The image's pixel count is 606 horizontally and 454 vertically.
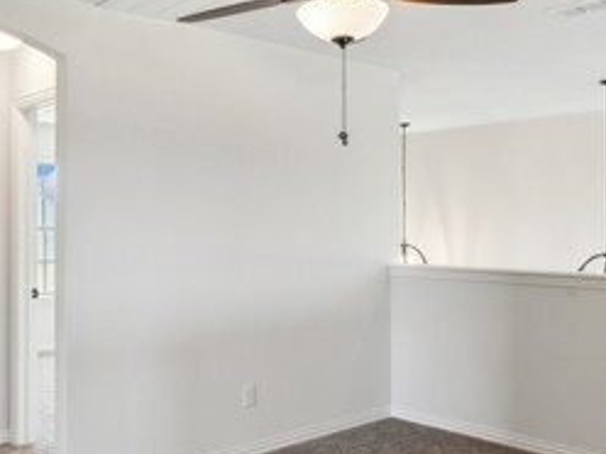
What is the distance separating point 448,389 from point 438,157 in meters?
4.11

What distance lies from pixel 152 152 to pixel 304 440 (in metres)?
2.03

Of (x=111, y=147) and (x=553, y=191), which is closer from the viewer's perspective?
(x=111, y=147)

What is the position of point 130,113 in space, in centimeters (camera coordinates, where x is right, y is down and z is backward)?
(-89, -58, -378)

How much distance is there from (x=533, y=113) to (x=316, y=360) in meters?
3.93

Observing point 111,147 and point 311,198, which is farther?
point 311,198

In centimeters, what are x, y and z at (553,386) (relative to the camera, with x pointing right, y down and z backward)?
(146, 93, -458)

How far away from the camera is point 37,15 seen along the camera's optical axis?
11.1ft

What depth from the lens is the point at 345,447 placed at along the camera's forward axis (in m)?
4.58

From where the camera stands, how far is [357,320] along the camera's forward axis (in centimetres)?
508

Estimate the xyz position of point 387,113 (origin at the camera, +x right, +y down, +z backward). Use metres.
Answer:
(0.58, -0.80, -5.31)

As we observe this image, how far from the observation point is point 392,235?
536 centimetres

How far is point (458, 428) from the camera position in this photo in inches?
195

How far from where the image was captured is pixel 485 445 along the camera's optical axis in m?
4.72

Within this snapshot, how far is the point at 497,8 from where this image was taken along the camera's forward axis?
12.6 ft

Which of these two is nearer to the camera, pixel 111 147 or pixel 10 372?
pixel 111 147

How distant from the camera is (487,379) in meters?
4.84

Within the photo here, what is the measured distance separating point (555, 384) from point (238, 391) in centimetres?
187

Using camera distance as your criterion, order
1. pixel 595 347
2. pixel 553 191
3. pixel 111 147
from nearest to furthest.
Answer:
pixel 111 147, pixel 595 347, pixel 553 191

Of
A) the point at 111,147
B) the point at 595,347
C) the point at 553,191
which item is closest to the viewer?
the point at 111,147

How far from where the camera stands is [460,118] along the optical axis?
25.4 ft

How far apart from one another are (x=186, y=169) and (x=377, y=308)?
185 centimetres

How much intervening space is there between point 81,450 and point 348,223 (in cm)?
223
